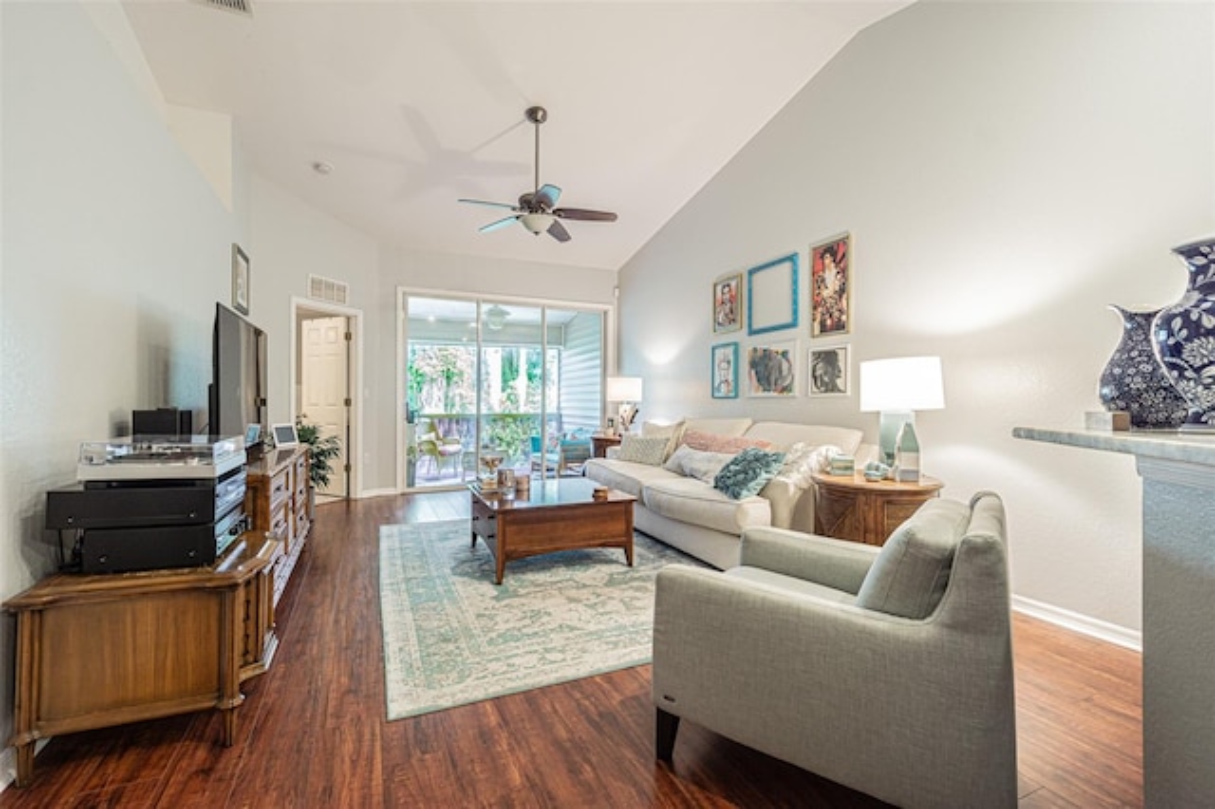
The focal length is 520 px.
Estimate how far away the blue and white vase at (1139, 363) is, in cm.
118.8
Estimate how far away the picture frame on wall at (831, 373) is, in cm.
384.8
